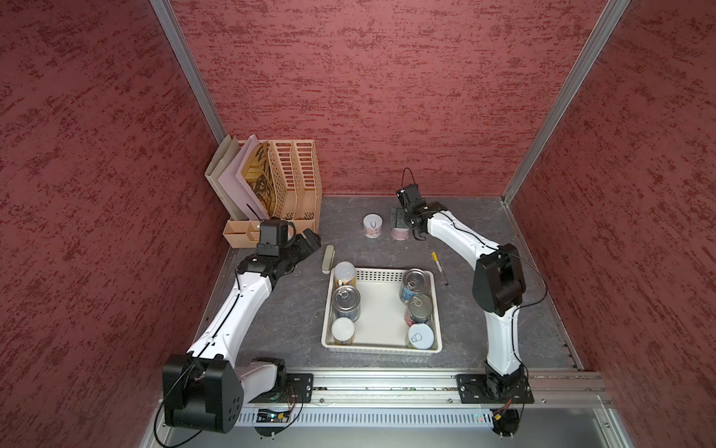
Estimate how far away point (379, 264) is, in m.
1.017
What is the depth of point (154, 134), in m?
0.709
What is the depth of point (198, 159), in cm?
89.9
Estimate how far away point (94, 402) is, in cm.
56.1
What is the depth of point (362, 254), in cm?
103.9
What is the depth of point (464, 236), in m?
0.607
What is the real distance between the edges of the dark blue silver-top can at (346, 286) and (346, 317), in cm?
8.8
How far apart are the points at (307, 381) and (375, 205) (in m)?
0.719
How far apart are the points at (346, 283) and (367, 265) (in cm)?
20.0
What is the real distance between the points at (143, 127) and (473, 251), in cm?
84.6
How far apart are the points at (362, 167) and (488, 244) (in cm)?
69.6
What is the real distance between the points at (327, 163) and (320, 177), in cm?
8.4
